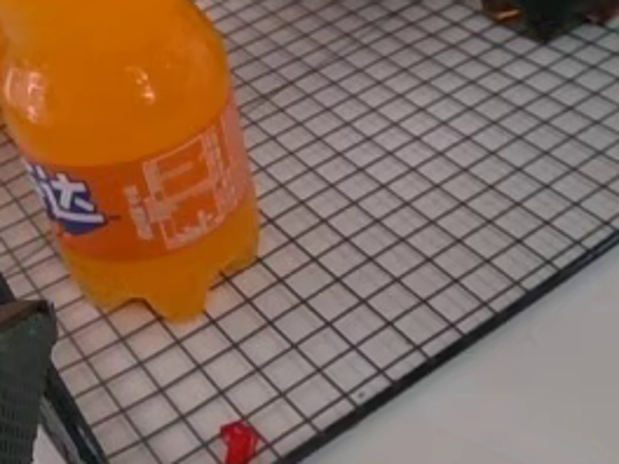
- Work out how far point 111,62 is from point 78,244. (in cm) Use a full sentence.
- Measured point to point, point 111,62 and point 78,244 are 6.2 cm apart.
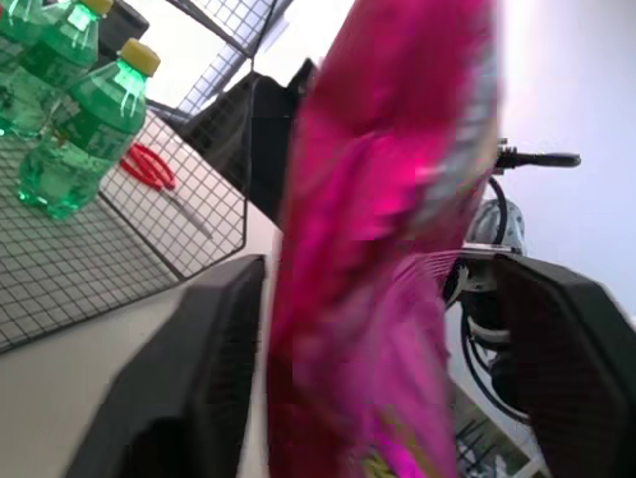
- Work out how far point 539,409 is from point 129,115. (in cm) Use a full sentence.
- Measured point to point, point 539,409 and point 129,115 are 38.8 cm apart.
